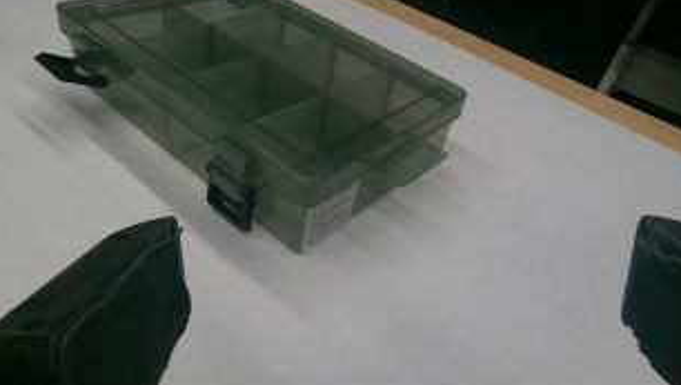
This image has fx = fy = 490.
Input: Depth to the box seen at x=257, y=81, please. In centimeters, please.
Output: 27.9 centimetres
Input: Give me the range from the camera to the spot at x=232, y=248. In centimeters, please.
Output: 22.4 centimetres
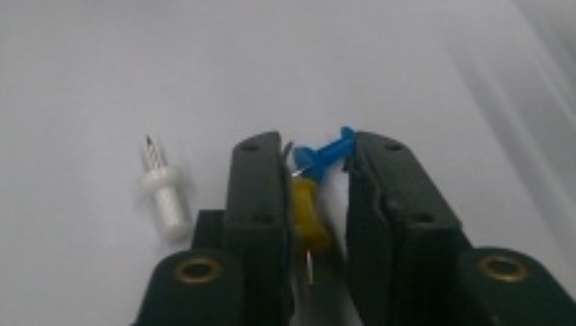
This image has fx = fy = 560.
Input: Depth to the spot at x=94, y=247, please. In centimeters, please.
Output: 11.0 centimetres
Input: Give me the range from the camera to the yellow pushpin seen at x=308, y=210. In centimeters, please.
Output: 9.5 centimetres
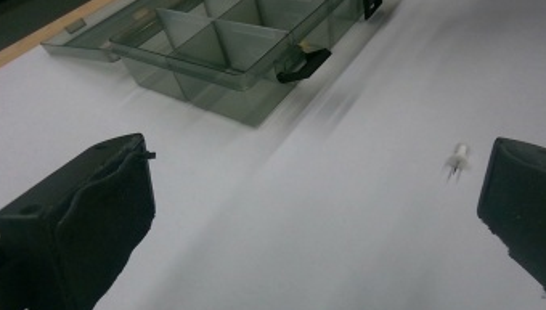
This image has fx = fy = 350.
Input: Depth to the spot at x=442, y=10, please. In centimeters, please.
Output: 28.2 centimetres
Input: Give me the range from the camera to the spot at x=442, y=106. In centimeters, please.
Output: 20.9 centimetres
